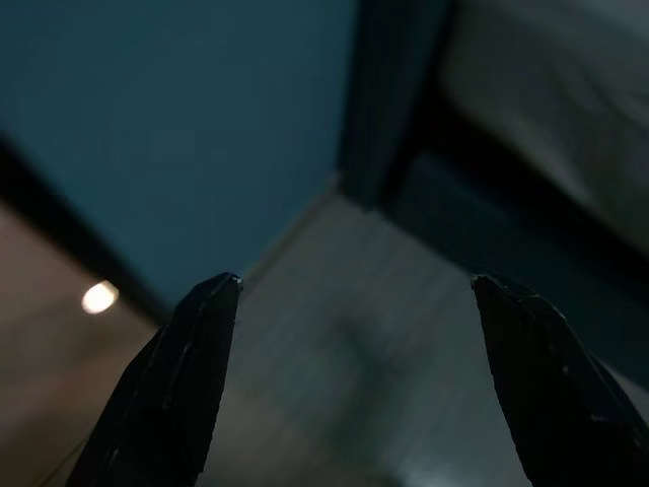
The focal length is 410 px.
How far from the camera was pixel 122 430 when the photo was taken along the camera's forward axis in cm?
6.3

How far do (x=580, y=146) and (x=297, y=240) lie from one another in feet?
1.868

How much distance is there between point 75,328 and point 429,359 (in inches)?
28.02

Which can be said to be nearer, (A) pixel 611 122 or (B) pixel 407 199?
(A) pixel 611 122

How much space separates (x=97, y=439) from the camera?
2.45 inches

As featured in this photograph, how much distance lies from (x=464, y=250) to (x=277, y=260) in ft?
1.301

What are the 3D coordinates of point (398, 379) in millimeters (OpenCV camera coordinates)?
(136, 270, 812)

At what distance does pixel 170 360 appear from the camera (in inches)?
2.86

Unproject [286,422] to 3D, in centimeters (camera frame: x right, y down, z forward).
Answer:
(-8.3, 35.4, 80.9)

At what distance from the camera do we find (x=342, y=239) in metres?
0.915

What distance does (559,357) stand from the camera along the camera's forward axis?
73 millimetres

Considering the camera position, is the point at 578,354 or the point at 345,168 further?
the point at 345,168

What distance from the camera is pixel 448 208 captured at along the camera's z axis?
2.617ft

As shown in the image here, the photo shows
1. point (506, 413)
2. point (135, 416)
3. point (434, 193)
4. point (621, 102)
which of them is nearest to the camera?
point (135, 416)

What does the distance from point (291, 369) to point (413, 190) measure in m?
0.435

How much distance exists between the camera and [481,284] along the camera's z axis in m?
0.108

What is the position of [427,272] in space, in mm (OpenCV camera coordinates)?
(210, 63, 879)

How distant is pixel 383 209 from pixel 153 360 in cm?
89.5

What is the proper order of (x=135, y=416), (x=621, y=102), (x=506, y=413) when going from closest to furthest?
(x=135, y=416), (x=506, y=413), (x=621, y=102)

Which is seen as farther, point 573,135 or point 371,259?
point 371,259

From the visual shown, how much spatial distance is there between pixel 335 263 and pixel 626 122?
0.569 m

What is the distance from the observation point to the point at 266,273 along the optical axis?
89.4 cm

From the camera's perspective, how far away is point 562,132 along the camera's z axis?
0.523 meters
